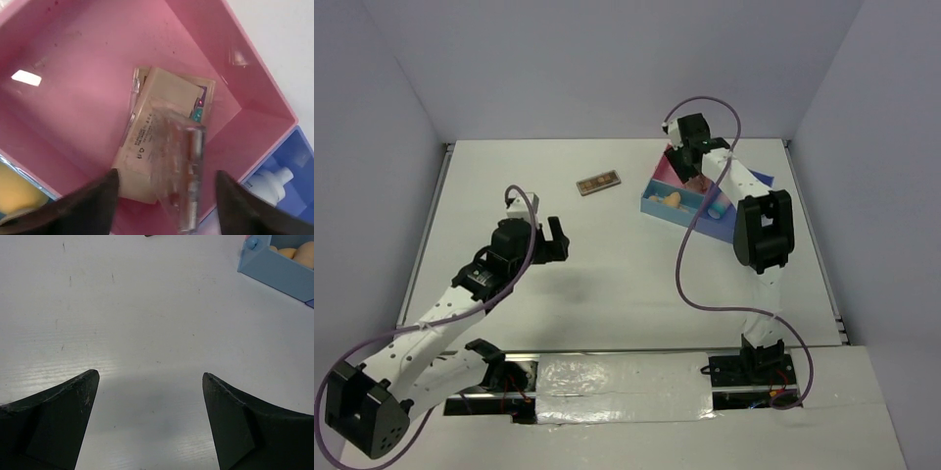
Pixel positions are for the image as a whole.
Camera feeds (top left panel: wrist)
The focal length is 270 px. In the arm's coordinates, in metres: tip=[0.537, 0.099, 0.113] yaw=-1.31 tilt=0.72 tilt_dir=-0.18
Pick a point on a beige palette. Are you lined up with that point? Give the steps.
Beige palette: at (150, 110)
Where the gripper would land if lowered straight down: (140, 148)
Gap right in the image ≈ 0.008 m
Gap up in the image ≈ 0.030 m
Image right, in the arm's axes = (cos(yaw), sin(yaw)) = (cos(-1.31), sin(-1.31)) = (0.258, -0.966)
Image up, in the arm's axes = (-sin(yaw), cos(yaw)) = (0.966, 0.258)
Move = gap right · image right + gap up · image up = 0.008 · (0.258, -0.966) + 0.030 · (0.966, 0.258) = (0.031, 0.000) m
Goal = tip + move = (0.537, 0.099) + (0.031, 0.000) = (0.568, 0.099) m
Length of the move = √(0.031² + 0.000²) = 0.031 m
Lined up (within 0.02 m)? 0.031 ≥ 0.02, so no
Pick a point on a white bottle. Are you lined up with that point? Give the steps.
White bottle: at (267, 184)
Where the gripper would land if lowered straight down: (140, 148)
Gap right in the image ≈ 0.116 m
Gap up in the image ≈ -0.042 m
Image right, in the arm's axes = (cos(yaw), sin(yaw)) = (cos(-1.31), sin(-1.31)) = (0.258, -0.966)
Image up, in the arm's axes = (-sin(yaw), cos(yaw)) = (0.966, 0.258)
Move = gap right · image right + gap up · image up = 0.116 · (0.258, -0.966) + (-0.042) · (0.966, 0.258) = (-0.011, -0.123) m
Goal = tip + move = (0.537, 0.099) + (-0.011, -0.123) = (0.526, -0.024) m
Length of the move = √((-0.011)² + (-0.123)²) = 0.123 m
Lined up (within 0.02 m)? 0.123 ≥ 0.02, so no
